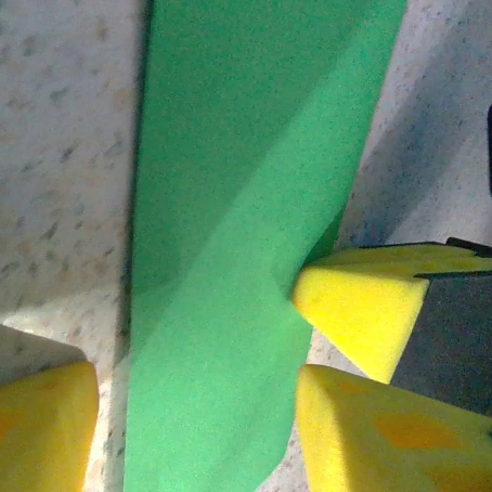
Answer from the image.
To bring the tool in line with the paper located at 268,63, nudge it right.
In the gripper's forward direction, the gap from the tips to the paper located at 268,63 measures 40 millimetres.
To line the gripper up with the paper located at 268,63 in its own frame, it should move 17 millimetres right and 63 millimetres up.
